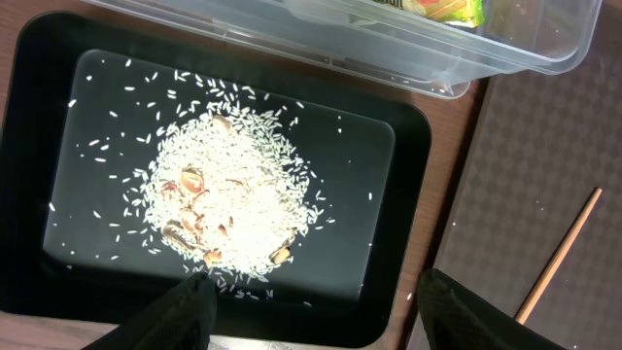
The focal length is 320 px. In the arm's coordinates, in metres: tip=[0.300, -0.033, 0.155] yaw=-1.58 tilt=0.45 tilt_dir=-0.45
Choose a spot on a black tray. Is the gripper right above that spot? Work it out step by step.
Black tray: at (100, 295)
Where the gripper would land: (271, 207)
Offset right in the image: about -0.125 m
Offset up in the image: about -0.063 m
Image right, in the arm's axes = (cos(yaw), sin(yaw)) = (cos(-1.58), sin(-1.58)) = (-0.009, -1.000)
Image up, in the arm's axes = (-sin(yaw), cos(yaw)) = (1.000, -0.009)
Move = offset right * image right + offset up * image up = -0.125 * (-0.009, -1.000) + (-0.063) * (1.000, -0.009) = (-0.062, 0.126) m
Goal = tip + move = (0.300, -0.033) + (-0.062, 0.126) = (0.238, 0.093) m
Distance to move = sqrt((-0.062)^2 + 0.126^2) = 0.140 m
Lined up (within 0.02 m)? 0.140 >= 0.02, so no
